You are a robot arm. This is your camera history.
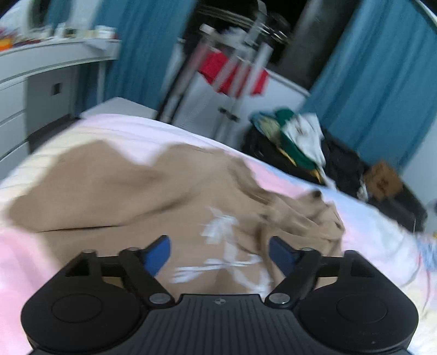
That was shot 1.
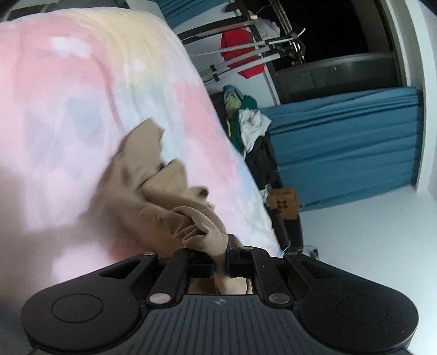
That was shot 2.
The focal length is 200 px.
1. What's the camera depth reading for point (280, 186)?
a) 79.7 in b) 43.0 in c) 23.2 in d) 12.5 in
a
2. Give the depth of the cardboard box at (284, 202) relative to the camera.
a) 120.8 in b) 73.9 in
b
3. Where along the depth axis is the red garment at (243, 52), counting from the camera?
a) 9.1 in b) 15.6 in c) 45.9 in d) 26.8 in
c
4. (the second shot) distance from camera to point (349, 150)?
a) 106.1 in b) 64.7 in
b
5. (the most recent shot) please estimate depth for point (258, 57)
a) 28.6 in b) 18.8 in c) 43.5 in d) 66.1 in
c
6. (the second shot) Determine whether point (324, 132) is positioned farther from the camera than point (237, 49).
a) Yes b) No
a
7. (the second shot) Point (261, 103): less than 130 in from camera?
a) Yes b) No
a
